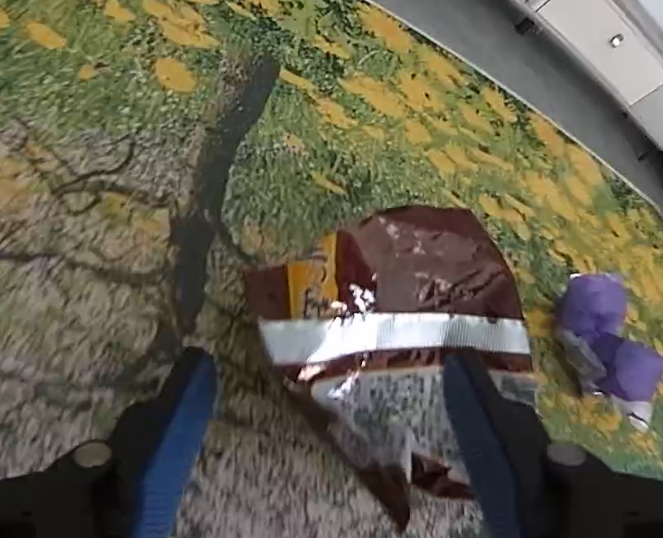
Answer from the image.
Can you tell how far the maroon snack wrapper @ (405,297) is from the camera? I need it in mm. A rough figure will do. Approximately 132 mm.
Need to know if pixel (3,382) is further from the camera than pixel (294,219). nope
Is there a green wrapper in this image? nope
